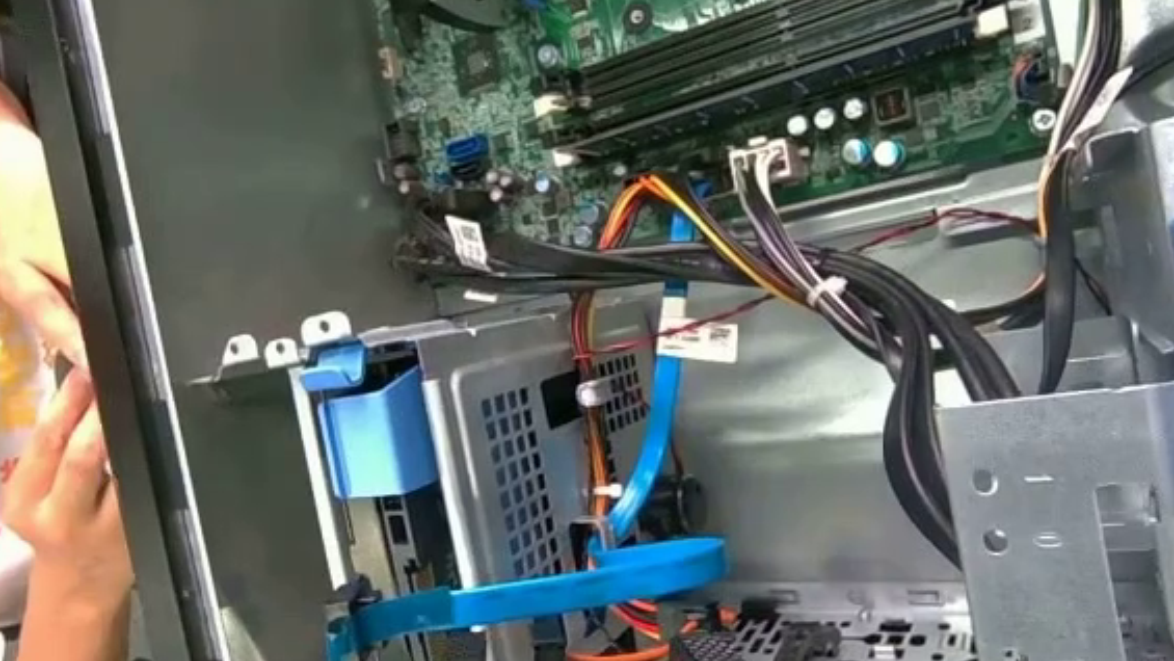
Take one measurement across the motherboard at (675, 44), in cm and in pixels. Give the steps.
Actual size ~ 25.4 cm
Opposite edges: (381, 44), (1052, 44)
Size in pixels = 1052 - 381 = 671 px
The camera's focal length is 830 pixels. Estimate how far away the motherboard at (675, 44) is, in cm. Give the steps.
Distance = focal length * actual size / size in pixels = 830 * 25.4 / 671 = 31.4 cm
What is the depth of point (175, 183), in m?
0.251
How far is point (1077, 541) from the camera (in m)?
0.127
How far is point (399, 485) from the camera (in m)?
0.203
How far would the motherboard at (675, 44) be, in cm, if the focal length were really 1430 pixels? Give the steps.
Distance = focal length * actual size / size in pixels = 1430 * 25.4 / 671 = 54.1 cm
